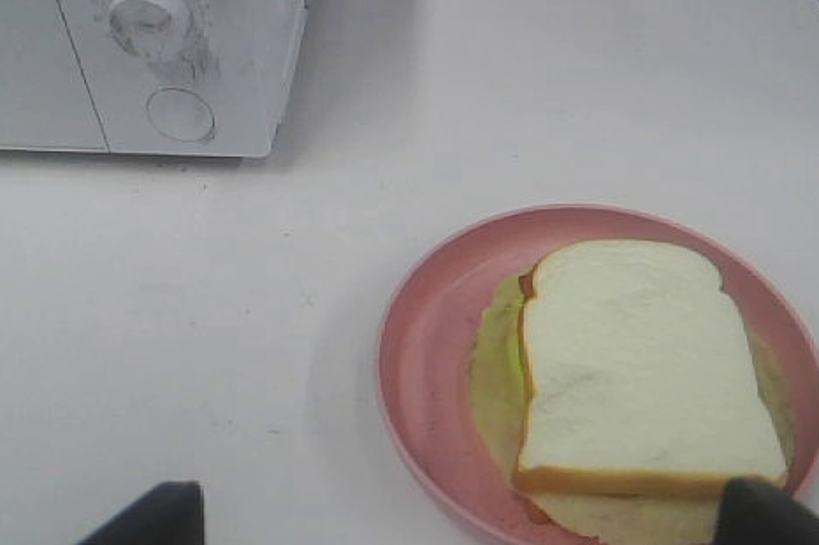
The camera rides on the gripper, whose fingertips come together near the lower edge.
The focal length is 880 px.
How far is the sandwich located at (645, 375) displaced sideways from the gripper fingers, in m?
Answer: For the sandwich located at (645, 375): 0.083 meters right.
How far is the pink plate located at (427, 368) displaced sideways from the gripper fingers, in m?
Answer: For the pink plate located at (427, 368): 0.010 meters left.
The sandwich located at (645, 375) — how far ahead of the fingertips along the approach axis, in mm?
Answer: 238 millimeters in the pointing direction.
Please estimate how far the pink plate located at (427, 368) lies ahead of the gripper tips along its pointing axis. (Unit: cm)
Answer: I'd say 29.0 centimeters.
